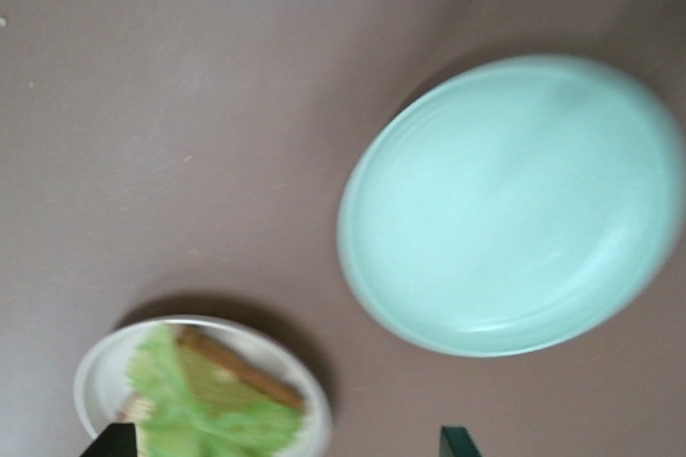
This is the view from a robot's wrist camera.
For a straight-on approach to the mint-green plate at (513,208), what lateral and vertical repositioning does the gripper need first?
131 millimetres to the right, then 67 millimetres up
Is the mint-green plate at (513,208) still farther away than 400 millimetres along the line the tool tip is pointing? (yes/no)
no
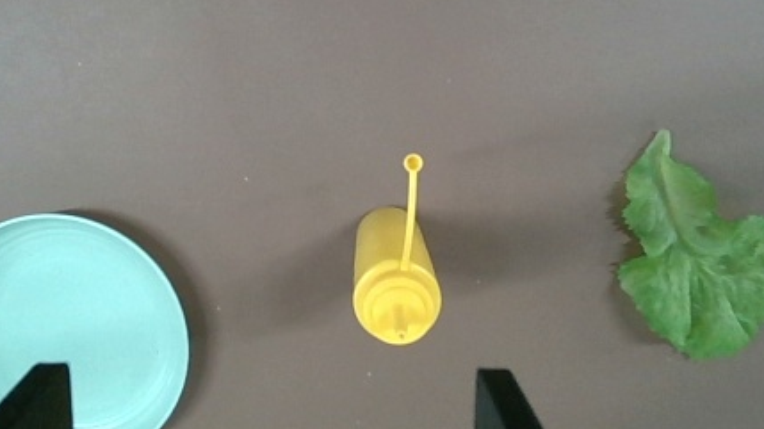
Is the lettuce leaf at (715,276) still farther away than 200 millimetres along the line the tool tip is pointing? (yes/no)
yes
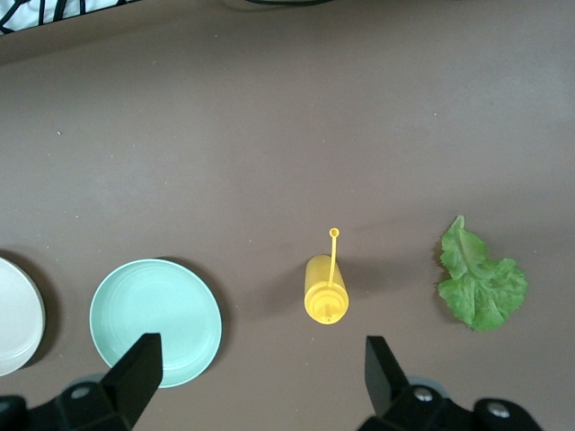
Is the mint-green plate at (150,295) still farther away than 550 millimetres along the line the tool tip is pointing? (yes/no)
no
